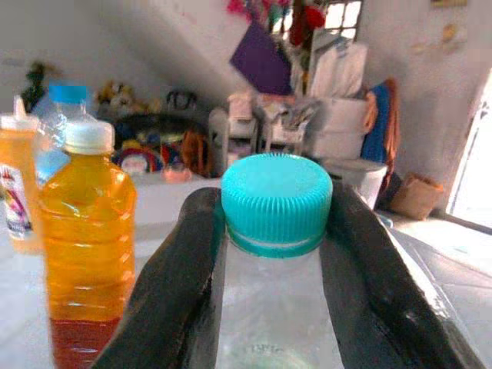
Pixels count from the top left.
Query: Tell me if the cap would slide into a 7 centimetres opening without touching the sides.
Result: yep
Query: Tell me the distance from the viewpoint to the cap. Round it.
Result: 7 centimetres
